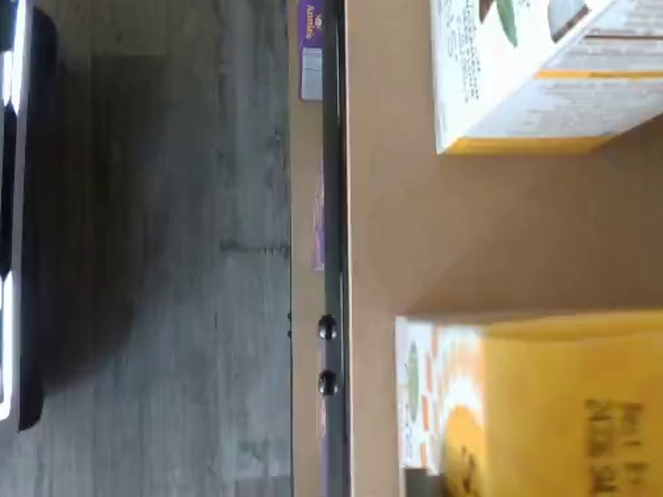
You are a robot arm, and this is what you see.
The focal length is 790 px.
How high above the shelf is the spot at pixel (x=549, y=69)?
0.098 meters
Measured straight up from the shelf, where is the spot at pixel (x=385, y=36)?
0.000 meters
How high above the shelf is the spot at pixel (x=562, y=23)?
0.118 meters
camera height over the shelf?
0.253 meters
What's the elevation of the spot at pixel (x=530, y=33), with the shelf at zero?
0.102 meters
